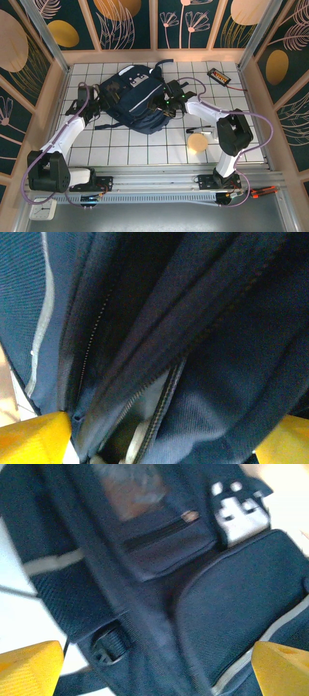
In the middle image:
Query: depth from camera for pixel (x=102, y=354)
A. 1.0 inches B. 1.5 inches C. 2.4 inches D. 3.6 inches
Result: D. 3.6 inches
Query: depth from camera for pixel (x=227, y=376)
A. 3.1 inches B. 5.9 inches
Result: A. 3.1 inches
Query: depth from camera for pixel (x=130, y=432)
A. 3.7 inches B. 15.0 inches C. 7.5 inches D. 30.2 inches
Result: A. 3.7 inches
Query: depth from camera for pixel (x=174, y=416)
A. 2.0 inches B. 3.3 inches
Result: B. 3.3 inches
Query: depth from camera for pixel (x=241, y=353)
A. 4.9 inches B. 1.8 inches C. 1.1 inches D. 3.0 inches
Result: D. 3.0 inches
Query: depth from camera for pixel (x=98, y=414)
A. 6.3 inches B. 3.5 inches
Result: B. 3.5 inches
